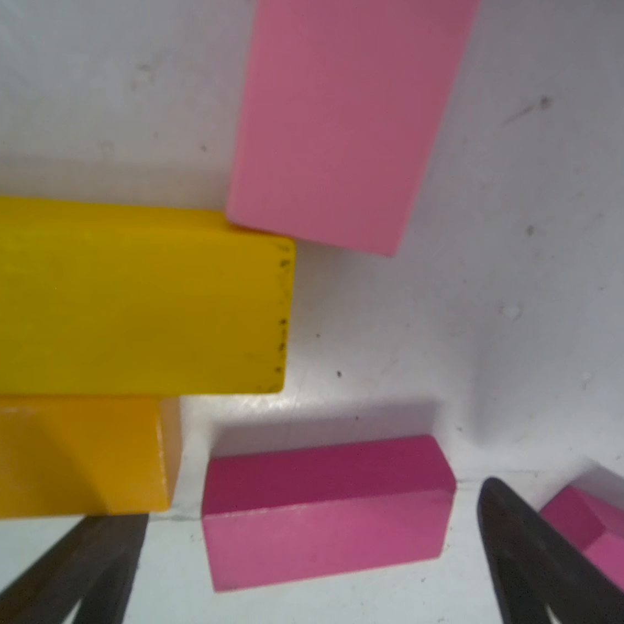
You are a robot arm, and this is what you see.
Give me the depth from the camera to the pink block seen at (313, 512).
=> About 8.3 centimetres
